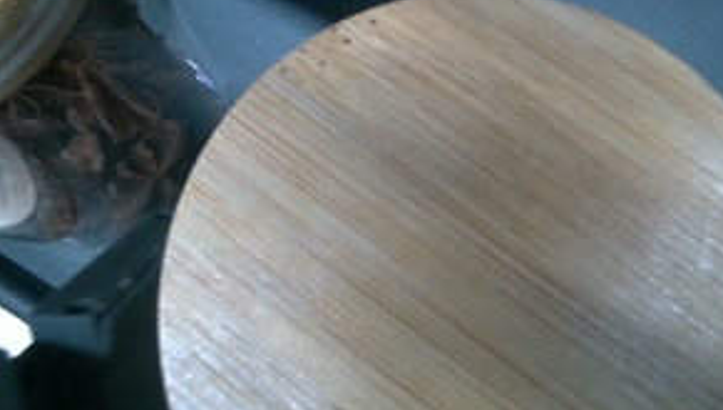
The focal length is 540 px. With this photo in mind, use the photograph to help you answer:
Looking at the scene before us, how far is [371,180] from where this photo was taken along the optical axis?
5.7 cm

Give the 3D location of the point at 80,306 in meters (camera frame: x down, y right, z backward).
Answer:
(0.012, -0.034, -0.069)

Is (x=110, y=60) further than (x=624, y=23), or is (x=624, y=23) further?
(x=624, y=23)

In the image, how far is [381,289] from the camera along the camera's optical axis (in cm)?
5.5

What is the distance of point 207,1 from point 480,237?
134 millimetres

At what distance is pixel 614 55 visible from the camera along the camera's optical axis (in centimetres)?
5.7

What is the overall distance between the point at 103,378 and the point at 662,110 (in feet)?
0.236

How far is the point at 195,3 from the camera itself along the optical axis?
16.1 cm

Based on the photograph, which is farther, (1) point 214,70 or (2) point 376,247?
(1) point 214,70

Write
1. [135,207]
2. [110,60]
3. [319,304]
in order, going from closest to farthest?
[319,304], [110,60], [135,207]

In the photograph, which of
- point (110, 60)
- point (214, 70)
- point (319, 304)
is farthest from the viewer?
point (214, 70)

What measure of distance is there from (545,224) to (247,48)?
0.121 metres

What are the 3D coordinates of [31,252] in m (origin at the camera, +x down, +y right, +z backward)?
(0.012, -0.083, -0.143)

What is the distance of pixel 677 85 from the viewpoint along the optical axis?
0.056 meters

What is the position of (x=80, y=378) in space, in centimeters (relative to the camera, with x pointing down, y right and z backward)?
(2.1, -3.4, -6.9)

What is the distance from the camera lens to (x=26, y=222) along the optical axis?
109mm

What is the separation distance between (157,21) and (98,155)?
28 mm

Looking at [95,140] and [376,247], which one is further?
[95,140]

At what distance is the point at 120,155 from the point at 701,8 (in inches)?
6.49

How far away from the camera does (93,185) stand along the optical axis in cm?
10.9

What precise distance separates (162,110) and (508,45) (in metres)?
0.077

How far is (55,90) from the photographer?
0.084m

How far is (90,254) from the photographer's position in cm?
14.4
